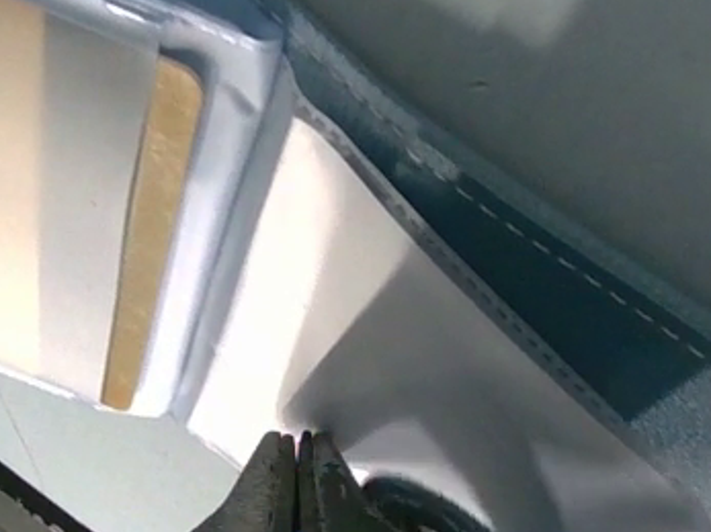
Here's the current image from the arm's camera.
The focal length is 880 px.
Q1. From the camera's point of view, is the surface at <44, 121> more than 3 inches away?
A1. Yes

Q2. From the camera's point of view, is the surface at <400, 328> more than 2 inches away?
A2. Yes

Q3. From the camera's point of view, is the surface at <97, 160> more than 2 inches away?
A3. Yes

